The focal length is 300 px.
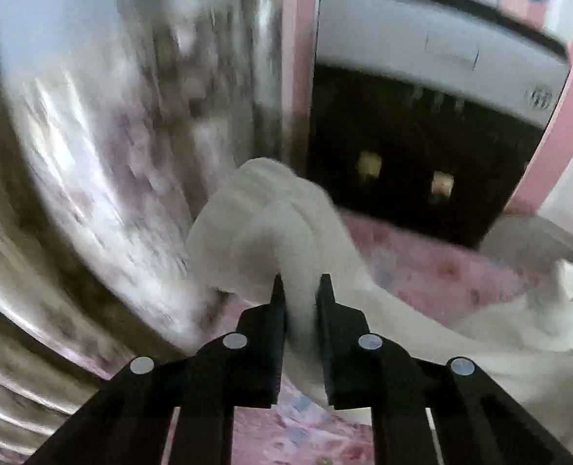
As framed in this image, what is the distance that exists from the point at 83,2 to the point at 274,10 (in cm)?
53.5

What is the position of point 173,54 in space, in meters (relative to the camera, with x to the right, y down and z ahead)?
(-0.128, -0.194, 0.276)

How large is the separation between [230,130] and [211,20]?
0.171 metres

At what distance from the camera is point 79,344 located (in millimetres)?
257

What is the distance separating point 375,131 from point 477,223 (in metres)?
0.263

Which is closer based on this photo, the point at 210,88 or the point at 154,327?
the point at 210,88

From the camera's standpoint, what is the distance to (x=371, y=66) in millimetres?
329

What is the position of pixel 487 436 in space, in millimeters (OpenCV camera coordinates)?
(39, 42, 40)

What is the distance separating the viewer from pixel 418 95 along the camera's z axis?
33.5 centimetres

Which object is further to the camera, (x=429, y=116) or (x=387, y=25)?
(x=429, y=116)

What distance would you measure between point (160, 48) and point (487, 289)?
48.3cm

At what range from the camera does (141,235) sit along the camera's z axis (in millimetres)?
287

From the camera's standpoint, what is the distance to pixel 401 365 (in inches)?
2.51

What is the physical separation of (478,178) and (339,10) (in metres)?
0.327

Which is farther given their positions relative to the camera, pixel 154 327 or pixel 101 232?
pixel 154 327

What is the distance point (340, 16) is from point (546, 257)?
81.4cm

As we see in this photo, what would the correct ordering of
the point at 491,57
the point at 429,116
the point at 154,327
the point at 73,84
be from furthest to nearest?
1. the point at 154,327
2. the point at 429,116
3. the point at 491,57
4. the point at 73,84

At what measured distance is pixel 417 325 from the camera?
0.188 metres

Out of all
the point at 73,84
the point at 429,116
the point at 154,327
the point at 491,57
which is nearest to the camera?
the point at 73,84

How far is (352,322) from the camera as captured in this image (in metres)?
0.087

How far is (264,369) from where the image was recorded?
2.80 inches

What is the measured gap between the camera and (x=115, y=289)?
328mm

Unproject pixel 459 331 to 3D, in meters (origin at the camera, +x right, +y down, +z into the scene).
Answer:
(0.190, 0.114, 0.284)
